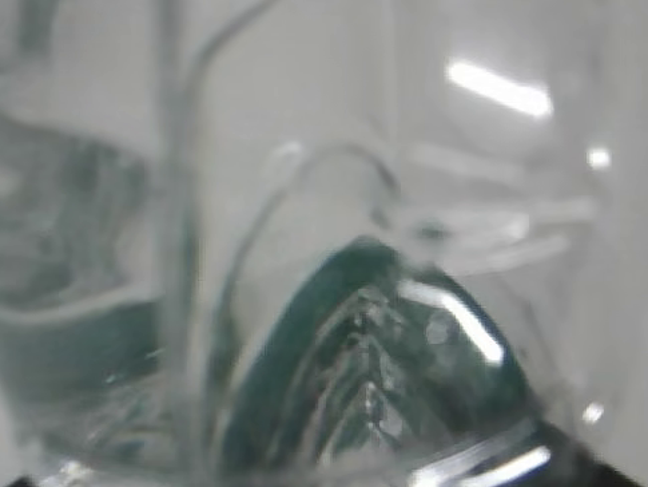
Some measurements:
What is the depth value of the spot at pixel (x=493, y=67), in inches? Roughly 13.4 inches.
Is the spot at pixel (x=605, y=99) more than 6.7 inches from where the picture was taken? Yes.
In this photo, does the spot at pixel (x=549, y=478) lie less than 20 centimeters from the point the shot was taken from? Yes.
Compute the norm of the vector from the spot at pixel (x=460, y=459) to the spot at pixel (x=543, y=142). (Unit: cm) roughly 27.1 centimeters
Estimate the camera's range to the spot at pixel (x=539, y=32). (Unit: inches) Around 13.4 inches.
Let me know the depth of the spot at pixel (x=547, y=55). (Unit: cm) Depth: 34.1 centimeters.
